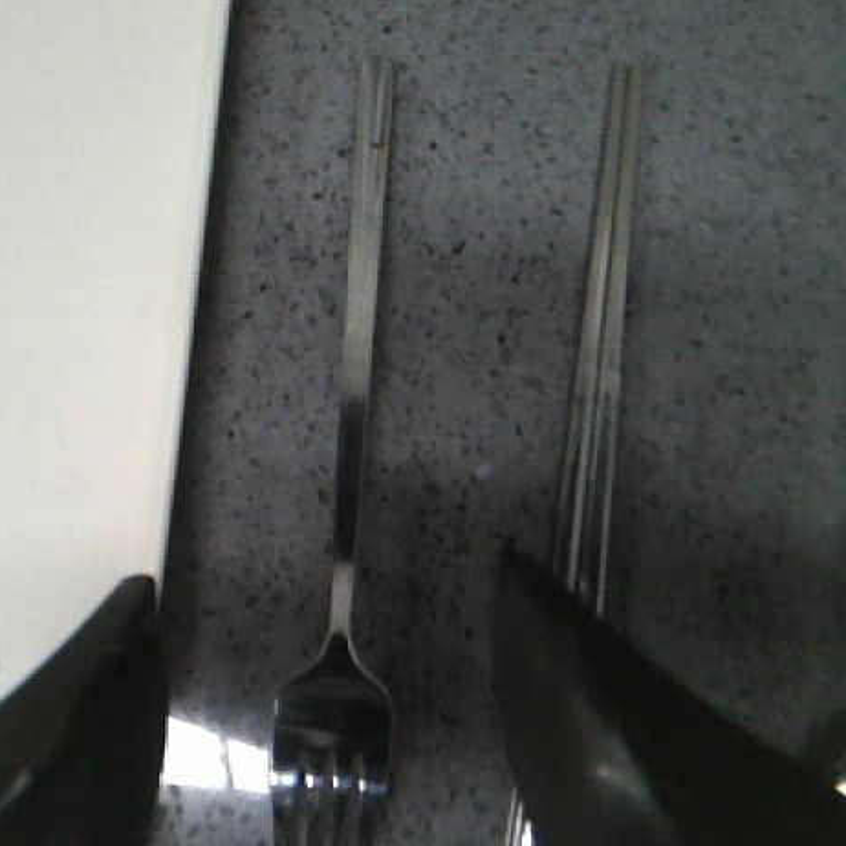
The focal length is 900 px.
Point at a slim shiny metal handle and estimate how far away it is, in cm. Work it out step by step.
Position in the image: (378, 75)
Opposite edges: (343, 632), (377, 58)
Span in pixels = sqrt((377 - 343)^2 + (632 - 58)^2) = 575 px
Real span ≈ 13.6 cm
Distance from the camera = focal length * real span / span in pixels = 900 * 13.6 / 575 = 21.3 cm
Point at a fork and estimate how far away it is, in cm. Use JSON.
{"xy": [332, 709], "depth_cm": 18.7}
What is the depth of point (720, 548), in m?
0.201
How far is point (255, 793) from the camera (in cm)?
19.4
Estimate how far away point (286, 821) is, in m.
0.186
